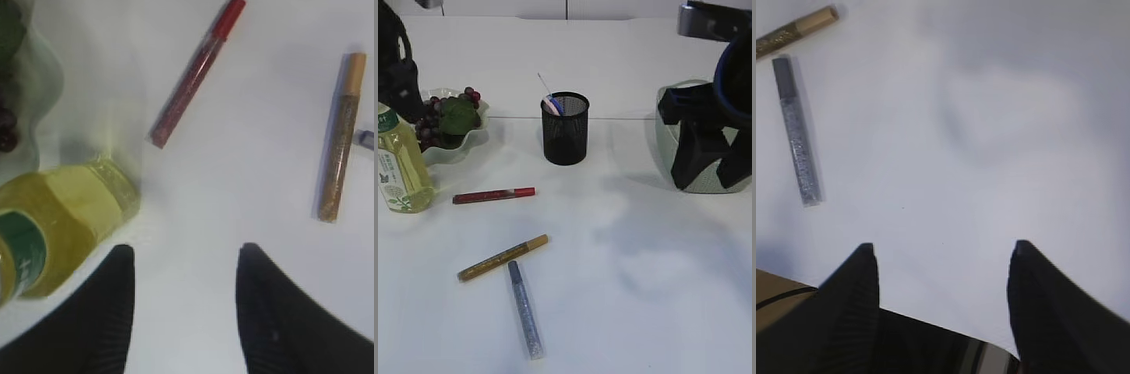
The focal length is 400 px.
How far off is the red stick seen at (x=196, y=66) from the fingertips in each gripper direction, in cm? right 1.2, then up 3.4, then forward 22.1
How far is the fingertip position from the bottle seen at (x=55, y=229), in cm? 10.1
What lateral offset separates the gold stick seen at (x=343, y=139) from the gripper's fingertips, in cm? right 12.2
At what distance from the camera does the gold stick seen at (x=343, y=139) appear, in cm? 30.3
